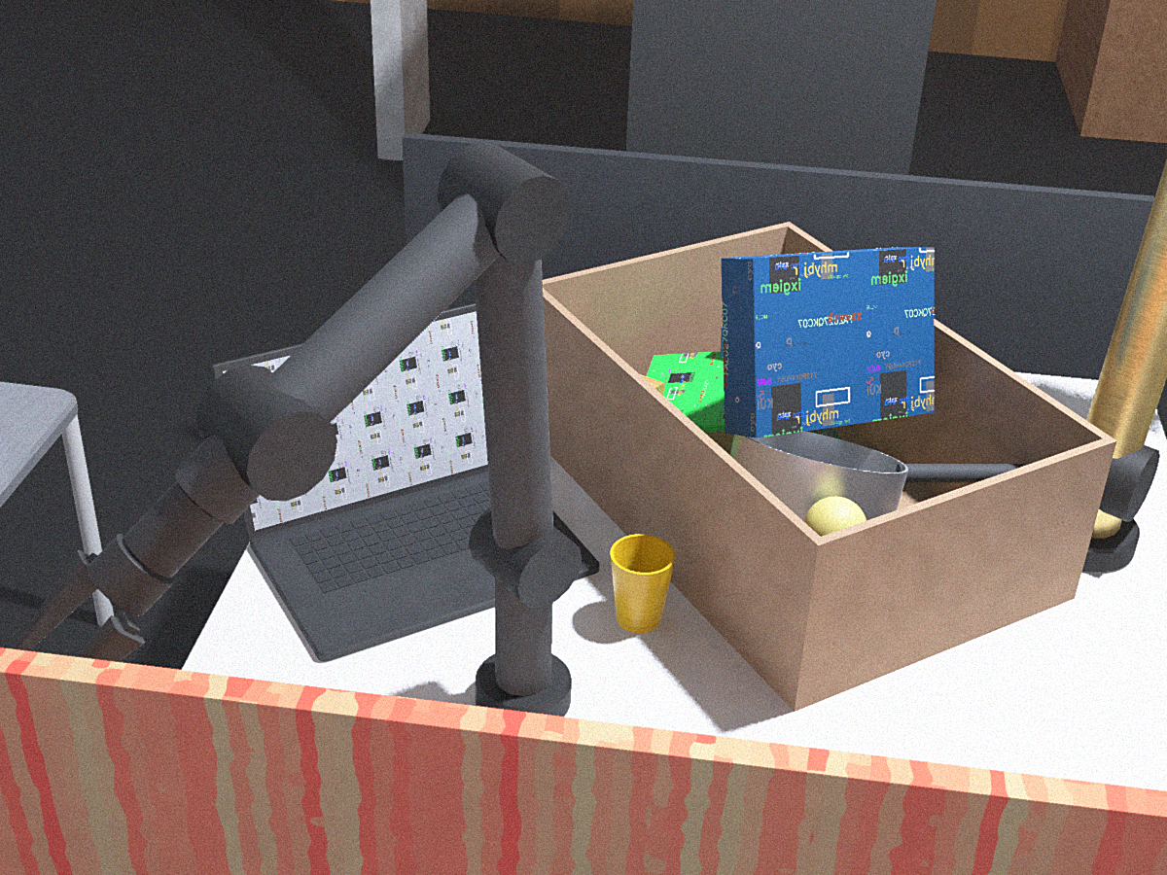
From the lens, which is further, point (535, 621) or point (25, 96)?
point (25, 96)

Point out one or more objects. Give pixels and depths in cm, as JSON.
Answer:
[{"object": "cup", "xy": [641, 580], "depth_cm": 164.7}]

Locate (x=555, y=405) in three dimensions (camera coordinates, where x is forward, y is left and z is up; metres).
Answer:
(1.934, 0.035, 0.040)

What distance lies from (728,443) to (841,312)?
339 mm

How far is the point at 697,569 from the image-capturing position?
1712 millimetres

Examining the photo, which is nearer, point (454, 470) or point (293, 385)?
point (293, 385)

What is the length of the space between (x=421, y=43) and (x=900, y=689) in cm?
317.6

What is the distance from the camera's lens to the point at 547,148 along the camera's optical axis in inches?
94.05

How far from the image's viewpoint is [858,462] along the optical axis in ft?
5.987

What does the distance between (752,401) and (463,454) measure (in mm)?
413

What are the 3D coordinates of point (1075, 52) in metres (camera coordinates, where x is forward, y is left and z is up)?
(4.853, -1.556, 1.221)

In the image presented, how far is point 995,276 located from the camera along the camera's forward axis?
7.854ft

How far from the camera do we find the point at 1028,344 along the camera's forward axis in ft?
8.038

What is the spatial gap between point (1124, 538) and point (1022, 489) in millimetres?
283

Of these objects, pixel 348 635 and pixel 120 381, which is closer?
pixel 348 635

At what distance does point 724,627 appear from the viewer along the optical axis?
5.554ft

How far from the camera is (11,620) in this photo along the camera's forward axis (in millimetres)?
2661

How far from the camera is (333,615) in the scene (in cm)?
169.2
